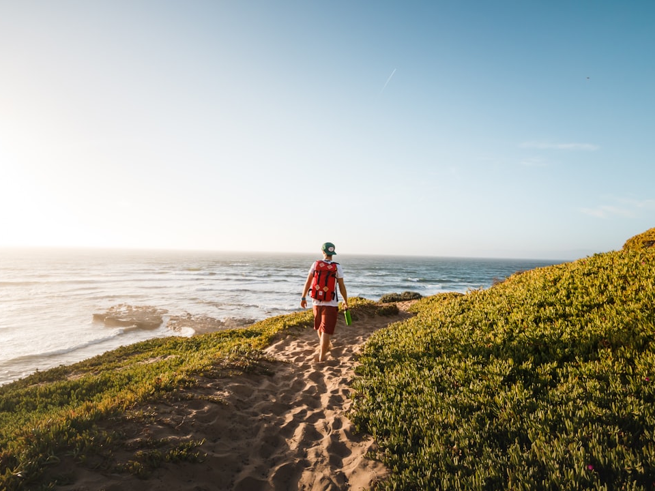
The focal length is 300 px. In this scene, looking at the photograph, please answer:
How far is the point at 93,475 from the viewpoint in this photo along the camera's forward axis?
3.76 metres

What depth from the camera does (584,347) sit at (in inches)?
229

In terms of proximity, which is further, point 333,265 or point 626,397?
point 333,265

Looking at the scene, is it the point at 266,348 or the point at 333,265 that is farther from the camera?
the point at 266,348

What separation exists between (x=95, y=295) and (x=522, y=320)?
4158cm

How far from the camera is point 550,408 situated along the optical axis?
14.6ft

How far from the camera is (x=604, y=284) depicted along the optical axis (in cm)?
790

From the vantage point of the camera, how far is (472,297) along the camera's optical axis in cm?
1175

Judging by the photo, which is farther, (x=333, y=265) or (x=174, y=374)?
(x=333, y=265)

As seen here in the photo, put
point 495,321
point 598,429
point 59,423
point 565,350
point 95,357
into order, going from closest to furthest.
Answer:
1. point 598,429
2. point 59,423
3. point 565,350
4. point 495,321
5. point 95,357

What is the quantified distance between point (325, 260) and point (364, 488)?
5.55m

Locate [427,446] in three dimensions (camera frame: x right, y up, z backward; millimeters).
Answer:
(1452, -2943, -4411)

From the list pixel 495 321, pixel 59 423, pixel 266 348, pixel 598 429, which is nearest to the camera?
pixel 598 429

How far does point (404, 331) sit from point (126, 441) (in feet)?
26.8

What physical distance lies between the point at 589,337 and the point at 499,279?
218 ft

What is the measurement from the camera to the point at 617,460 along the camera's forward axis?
131 inches

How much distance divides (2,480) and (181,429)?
2011mm

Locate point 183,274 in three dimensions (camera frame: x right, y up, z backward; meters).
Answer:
(-30.32, -6.36, -63.82)

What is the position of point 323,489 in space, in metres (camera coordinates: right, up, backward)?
(-0.06, -3.28, -4.05)

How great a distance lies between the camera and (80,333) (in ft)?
65.6

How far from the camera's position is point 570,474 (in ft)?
10.8

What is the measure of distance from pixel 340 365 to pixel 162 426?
4949 mm

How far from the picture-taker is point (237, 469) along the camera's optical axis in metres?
4.35
